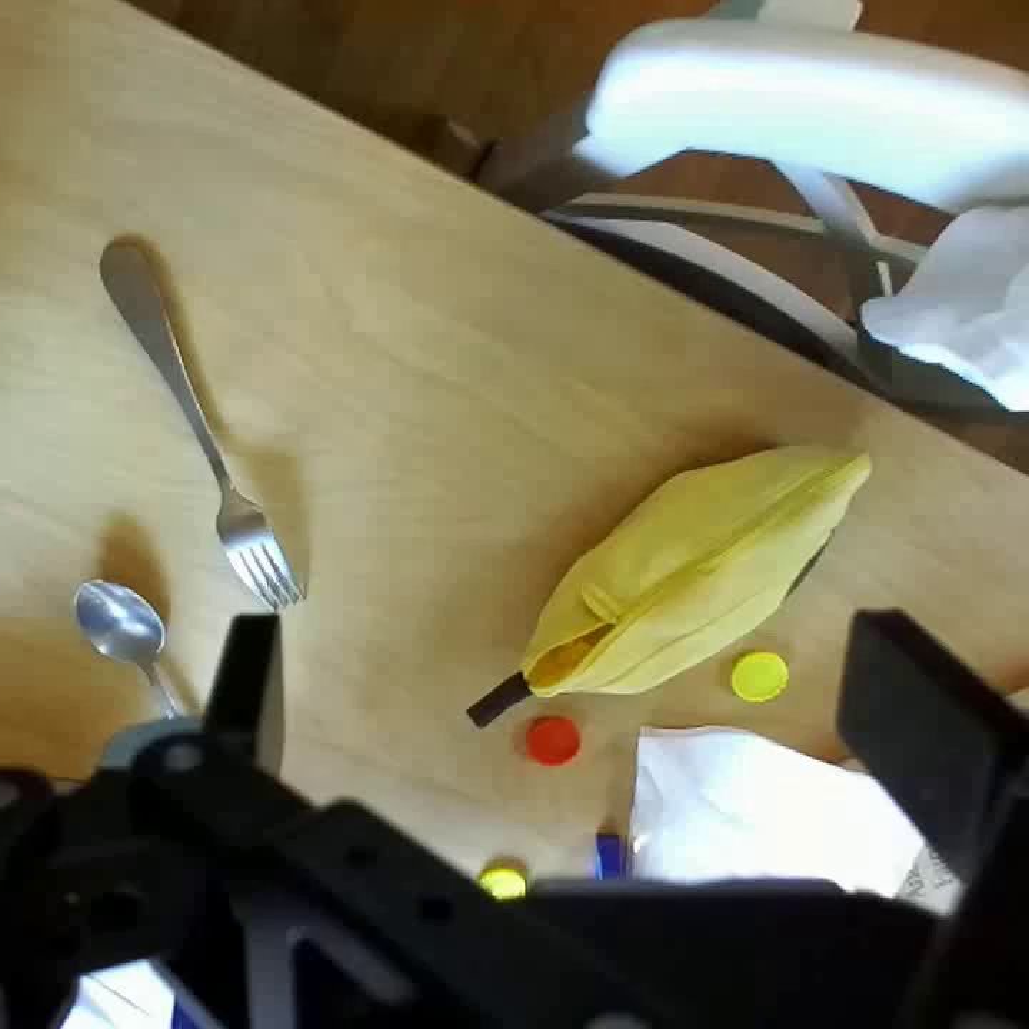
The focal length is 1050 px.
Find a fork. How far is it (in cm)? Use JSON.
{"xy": [127, 273], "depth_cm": 50.8}
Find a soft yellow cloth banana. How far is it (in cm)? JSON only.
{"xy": [686, 576], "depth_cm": 53.7}
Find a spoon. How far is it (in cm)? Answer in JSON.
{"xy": [120, 623], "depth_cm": 57.1}
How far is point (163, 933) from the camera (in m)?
0.115
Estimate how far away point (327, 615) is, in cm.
59.0
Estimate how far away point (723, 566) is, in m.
0.526
